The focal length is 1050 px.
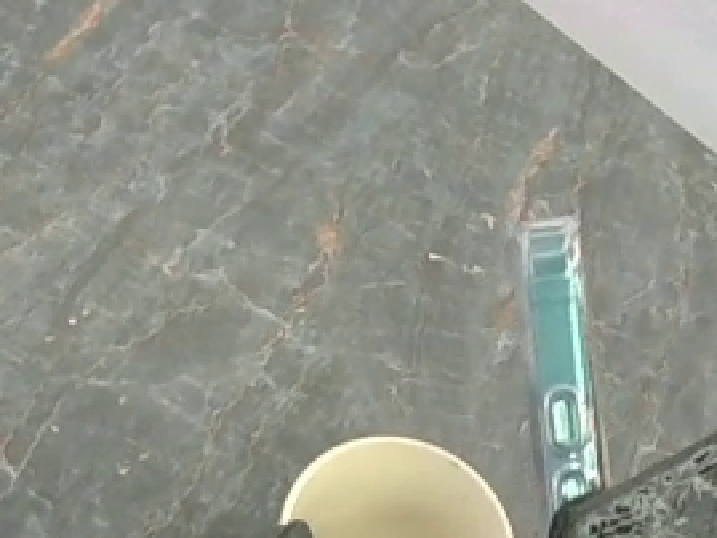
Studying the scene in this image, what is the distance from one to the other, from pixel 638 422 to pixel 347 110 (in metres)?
0.242

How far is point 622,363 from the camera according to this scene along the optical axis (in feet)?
1.825

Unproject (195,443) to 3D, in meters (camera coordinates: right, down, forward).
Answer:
(-0.070, 0.077, 0.471)

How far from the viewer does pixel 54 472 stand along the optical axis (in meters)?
0.449

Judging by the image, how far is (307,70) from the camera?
2.080 ft

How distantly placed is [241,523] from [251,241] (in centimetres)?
15.5

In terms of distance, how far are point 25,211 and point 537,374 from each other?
410 millimetres

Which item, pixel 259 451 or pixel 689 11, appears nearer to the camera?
pixel 259 451

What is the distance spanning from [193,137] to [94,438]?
184 mm

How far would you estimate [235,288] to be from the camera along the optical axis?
1.728ft

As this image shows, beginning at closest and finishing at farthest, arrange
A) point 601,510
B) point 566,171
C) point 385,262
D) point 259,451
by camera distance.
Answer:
point 601,510
point 259,451
point 385,262
point 566,171

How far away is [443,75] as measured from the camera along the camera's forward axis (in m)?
0.663

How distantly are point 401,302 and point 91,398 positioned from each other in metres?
0.158

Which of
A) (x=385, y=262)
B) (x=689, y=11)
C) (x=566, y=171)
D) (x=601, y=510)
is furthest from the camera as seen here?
(x=689, y=11)

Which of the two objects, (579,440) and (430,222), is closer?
(579,440)

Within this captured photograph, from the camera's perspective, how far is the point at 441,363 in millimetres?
527

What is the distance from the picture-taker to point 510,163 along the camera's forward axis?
630 millimetres

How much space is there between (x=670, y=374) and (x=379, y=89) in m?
0.238

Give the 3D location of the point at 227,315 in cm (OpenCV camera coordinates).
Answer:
(-6.0, 2.3, 51.6)

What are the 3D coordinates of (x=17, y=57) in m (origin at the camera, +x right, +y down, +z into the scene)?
(-0.166, -0.103, 0.583)

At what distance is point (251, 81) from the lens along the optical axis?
61.6cm

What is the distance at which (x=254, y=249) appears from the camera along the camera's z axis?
1.785 ft

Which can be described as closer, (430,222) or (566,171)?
(430,222)
